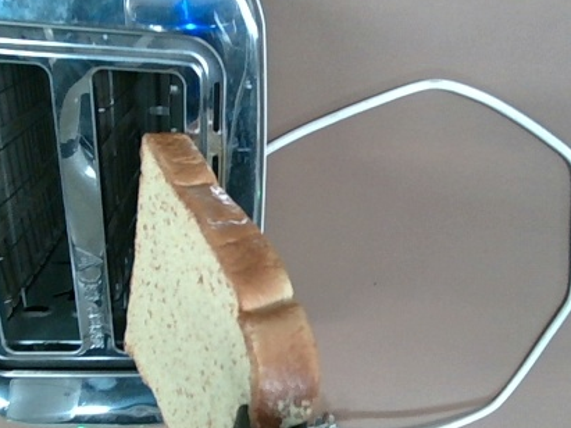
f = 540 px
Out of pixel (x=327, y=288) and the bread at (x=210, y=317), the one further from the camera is pixel (x=327, y=288).
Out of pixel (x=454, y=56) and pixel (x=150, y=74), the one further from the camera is pixel (x=454, y=56).
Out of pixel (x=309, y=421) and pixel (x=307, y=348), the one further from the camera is pixel (x=309, y=421).
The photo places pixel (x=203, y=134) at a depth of 9.2 inches.
